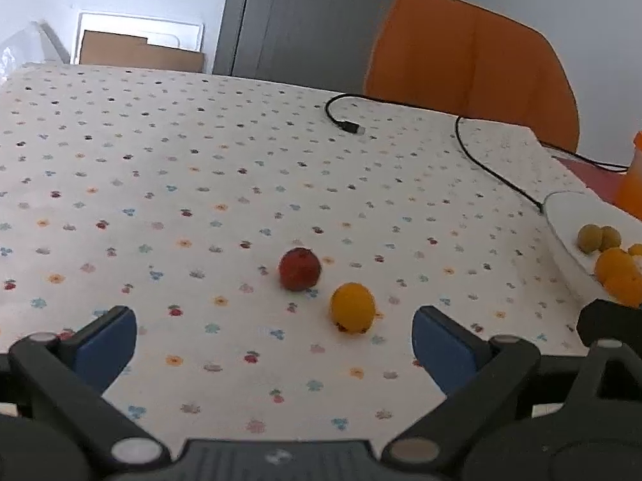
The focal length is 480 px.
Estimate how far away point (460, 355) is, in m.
0.105
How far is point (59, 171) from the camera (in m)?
0.316
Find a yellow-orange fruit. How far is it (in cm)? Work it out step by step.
Pixel: (353, 307)
Opposite edges: (352, 282), (352, 334)
Size in pixels = 334 - 282 = 52 px
Real size ≈ 2.8 cm
Depth = focal length × real size / size in pixels = 480 × 2.8 / 52 = 25.8 cm
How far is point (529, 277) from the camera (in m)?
0.331
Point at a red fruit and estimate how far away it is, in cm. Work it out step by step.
Pixel: (298, 269)
Opposite edges: (277, 272), (321, 267)
Size in pixels = √((321 - 277)² + (272 - 267)²) = 44 px
Real size ≈ 2.4 cm
Depth = focal length × real size / size in pixels = 480 × 2.4 / 44 = 26.2 cm
